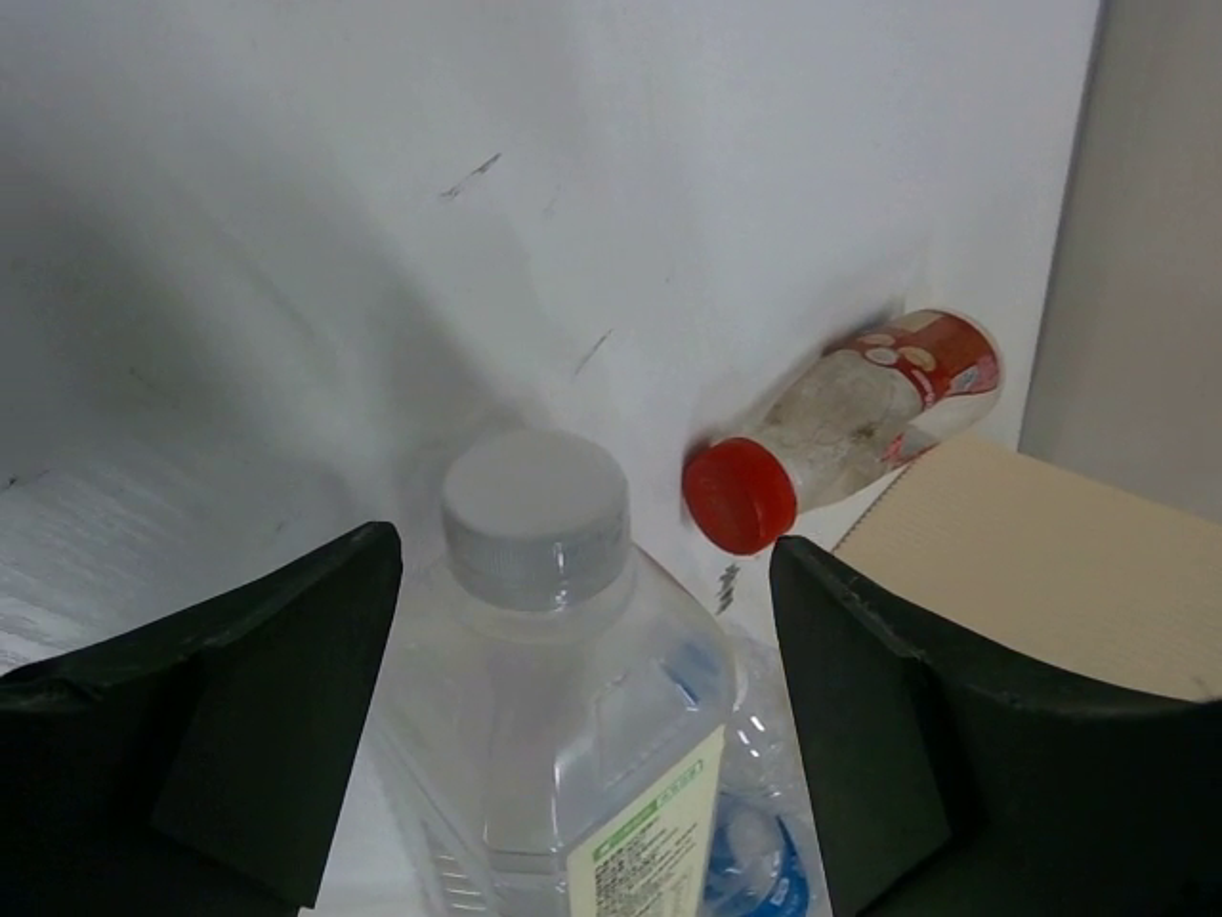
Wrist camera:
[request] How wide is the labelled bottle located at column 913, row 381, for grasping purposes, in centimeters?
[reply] 5.2
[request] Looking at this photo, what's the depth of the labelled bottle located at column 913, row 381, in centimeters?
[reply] 28.3
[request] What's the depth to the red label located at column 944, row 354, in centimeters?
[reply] 29.5
